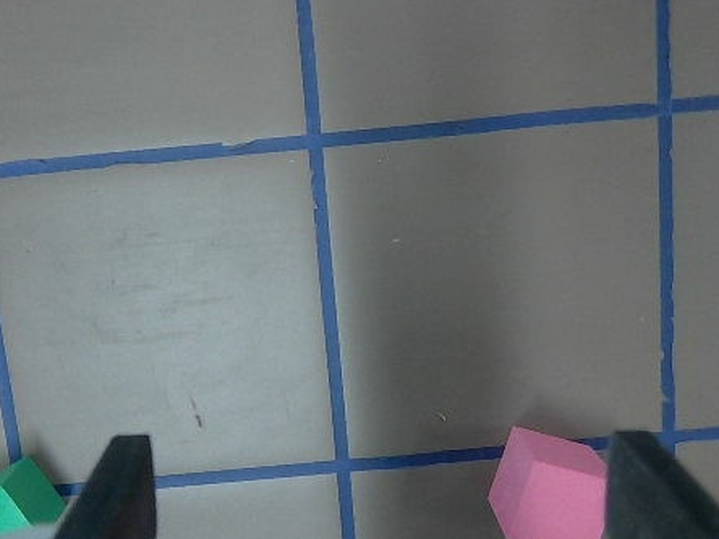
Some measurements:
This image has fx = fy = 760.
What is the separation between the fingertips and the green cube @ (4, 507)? 439 mm
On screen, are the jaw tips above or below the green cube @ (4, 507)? Above
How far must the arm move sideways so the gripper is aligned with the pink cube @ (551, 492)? Right by 128 mm
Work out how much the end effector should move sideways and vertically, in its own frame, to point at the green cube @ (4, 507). Left by 236 mm / down by 197 mm
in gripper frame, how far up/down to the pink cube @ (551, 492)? Down by 177 mm
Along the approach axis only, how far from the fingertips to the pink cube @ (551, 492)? 306 mm
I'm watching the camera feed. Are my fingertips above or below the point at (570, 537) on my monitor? Above
